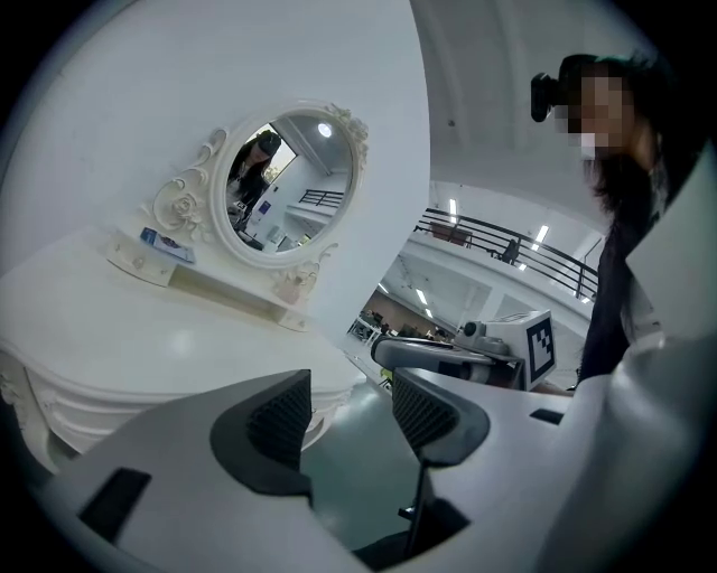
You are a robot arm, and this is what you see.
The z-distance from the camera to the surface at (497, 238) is 2.77 m.
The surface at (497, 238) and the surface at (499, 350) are 3.94 m apart.
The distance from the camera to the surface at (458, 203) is 4.31 m.
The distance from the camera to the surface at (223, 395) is 0.06 m.
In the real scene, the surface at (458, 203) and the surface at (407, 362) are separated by 5.77 m, point to point.
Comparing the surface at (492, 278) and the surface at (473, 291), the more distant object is the surface at (473, 291).
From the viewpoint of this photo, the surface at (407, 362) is 0.12 m away.
